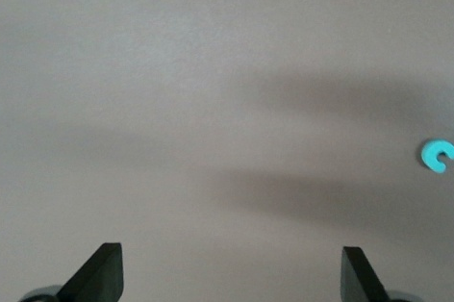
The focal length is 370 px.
Q1. Give the lateral move that would center the gripper on the small turquoise C-shaped letter near <433, 148>.
A1. Right: 149 millimetres.

Q2. What forward distance along the approach axis separates the fingertips from the small turquoise C-shaped letter near <433, 148>?
A2. 130 millimetres.

Q3. Which way, up or down in its own camera frame, should the end effector shift to point directly at the small turquoise C-shaped letter near <433, 148>?
A3. Up.

